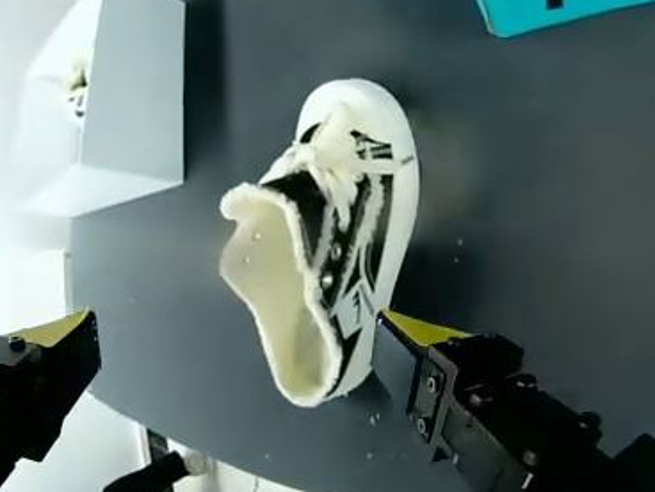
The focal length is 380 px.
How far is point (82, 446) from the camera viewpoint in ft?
4.289

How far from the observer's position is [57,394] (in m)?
0.073

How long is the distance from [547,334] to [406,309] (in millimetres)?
116

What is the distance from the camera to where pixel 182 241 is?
0.438 meters

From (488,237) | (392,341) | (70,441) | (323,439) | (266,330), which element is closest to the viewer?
(392,341)

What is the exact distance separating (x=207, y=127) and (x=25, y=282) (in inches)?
52.70

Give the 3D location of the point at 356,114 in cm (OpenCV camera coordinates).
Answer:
(2.2, -8.9, 24.9)

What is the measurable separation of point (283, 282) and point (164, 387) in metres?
0.307

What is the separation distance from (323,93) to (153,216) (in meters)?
0.321

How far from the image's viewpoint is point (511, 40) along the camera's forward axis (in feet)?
0.788

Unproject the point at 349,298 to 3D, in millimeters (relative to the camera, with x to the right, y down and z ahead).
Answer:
(16, 35, 253)

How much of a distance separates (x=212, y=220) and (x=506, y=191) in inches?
12.06

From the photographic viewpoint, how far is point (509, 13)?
0.212 meters

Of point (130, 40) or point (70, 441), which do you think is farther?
point (70, 441)

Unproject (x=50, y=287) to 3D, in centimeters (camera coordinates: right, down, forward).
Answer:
(-92.8, 18.2, 103.5)

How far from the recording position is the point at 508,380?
79mm

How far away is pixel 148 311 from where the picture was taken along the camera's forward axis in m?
0.478

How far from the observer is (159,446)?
159.2 cm

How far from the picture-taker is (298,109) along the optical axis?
349 millimetres

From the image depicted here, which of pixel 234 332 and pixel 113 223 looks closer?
pixel 234 332

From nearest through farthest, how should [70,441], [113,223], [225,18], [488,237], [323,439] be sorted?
[488,237] < [323,439] < [225,18] < [113,223] < [70,441]

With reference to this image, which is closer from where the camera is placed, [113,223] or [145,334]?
[145,334]

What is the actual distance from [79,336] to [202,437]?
16.07 inches
